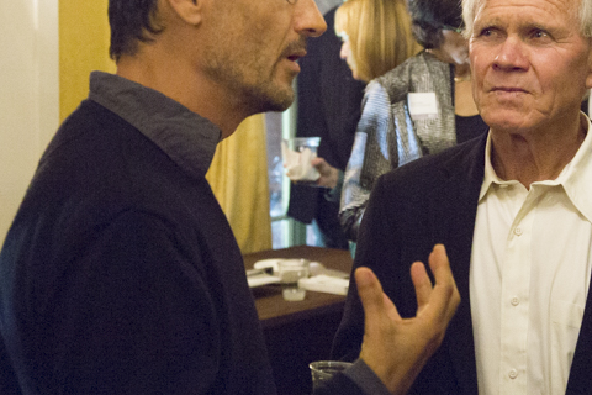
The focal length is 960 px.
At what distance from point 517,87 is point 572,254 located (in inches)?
11.8

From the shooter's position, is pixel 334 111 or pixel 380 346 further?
pixel 334 111

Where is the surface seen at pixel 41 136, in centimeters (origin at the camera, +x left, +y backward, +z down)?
(90, -350, -22)

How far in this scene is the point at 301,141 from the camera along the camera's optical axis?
3189mm

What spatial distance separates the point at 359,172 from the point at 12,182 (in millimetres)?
1246

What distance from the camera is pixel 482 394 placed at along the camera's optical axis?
1.59 m

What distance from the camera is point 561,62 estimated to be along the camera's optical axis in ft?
5.34

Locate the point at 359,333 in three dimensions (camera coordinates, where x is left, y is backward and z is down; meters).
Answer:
(-0.11, -1.63, 0.23)

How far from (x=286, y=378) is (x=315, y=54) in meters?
1.50

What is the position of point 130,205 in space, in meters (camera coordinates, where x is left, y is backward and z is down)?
(0.18, -1.08, 0.01)

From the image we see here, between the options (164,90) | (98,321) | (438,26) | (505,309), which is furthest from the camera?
(438,26)

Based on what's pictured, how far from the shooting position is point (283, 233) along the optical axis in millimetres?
4644

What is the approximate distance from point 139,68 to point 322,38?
2.72 m

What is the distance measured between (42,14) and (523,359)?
2.45 metres

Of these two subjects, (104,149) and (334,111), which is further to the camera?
(334,111)

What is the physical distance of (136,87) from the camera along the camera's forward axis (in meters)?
1.24

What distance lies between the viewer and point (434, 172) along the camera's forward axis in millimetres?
1727

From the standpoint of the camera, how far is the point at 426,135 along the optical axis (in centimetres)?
301

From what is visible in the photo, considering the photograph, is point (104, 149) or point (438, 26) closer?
point (104, 149)

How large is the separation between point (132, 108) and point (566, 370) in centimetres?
81

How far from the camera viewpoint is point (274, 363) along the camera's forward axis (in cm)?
302

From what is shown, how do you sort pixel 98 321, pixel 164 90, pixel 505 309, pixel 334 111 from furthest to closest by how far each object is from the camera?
pixel 334 111 > pixel 505 309 > pixel 164 90 > pixel 98 321

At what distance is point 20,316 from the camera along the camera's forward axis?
1.13 m
